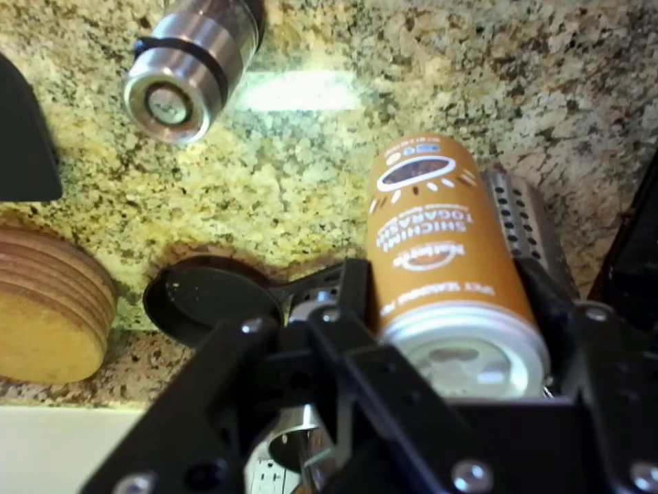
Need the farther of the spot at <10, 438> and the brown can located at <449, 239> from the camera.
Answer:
spot at <10, 438>
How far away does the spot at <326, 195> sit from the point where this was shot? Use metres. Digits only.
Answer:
0.479
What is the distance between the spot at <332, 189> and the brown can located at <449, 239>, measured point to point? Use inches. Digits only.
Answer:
13.0
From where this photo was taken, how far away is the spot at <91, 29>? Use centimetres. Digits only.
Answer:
38.5
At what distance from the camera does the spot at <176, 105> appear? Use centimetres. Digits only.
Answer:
26.5
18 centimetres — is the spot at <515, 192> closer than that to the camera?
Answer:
no
